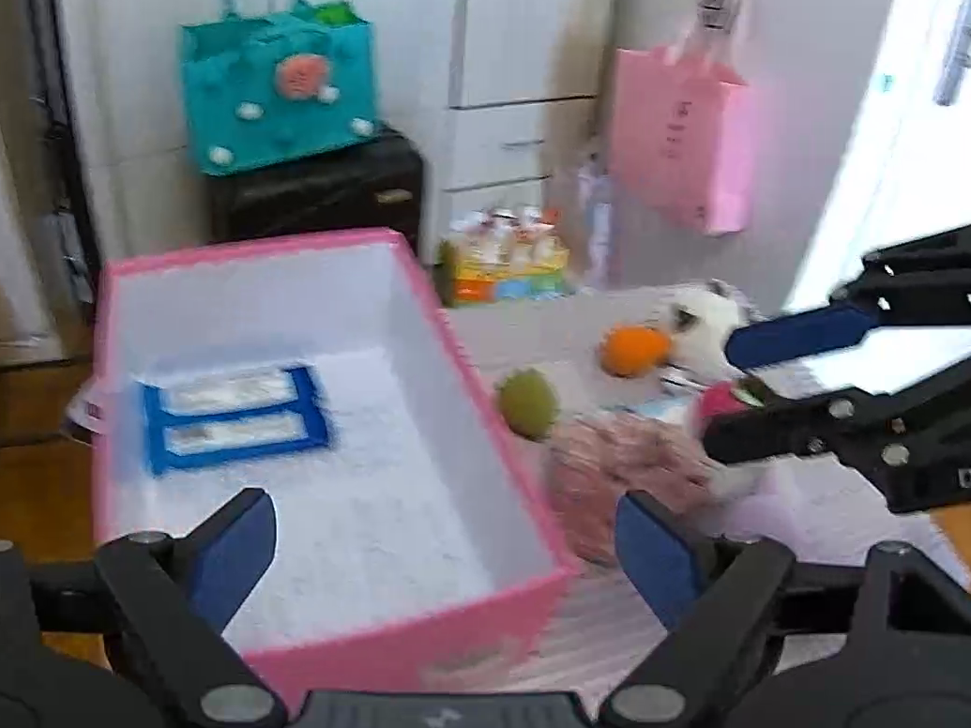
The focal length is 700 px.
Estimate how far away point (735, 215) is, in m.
1.047
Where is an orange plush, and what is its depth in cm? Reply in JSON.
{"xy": [629, 350], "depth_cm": 52.0}
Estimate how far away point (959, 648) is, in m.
0.053
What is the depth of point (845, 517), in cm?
43.8
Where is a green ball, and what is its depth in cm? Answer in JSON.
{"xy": [525, 397], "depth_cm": 47.0}
